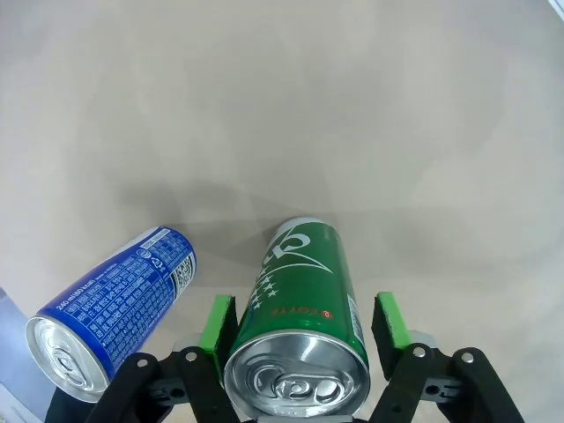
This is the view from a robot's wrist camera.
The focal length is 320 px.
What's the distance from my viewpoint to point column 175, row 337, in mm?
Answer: Point column 175, row 337 is at a depth of 261 mm.
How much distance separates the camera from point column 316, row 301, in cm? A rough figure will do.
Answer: From the lens, point column 316, row 301 is about 11 cm away.
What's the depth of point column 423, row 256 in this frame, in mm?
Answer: Measured from the camera, point column 423, row 256 is 219 mm away.
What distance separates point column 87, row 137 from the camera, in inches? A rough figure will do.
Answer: The range from the camera to point column 87, row 137 is 9 in.
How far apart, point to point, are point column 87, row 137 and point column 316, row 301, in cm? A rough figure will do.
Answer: The Euclidean distance from point column 87, row 137 to point column 316, row 301 measures 22 cm.
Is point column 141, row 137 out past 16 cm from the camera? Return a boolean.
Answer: true
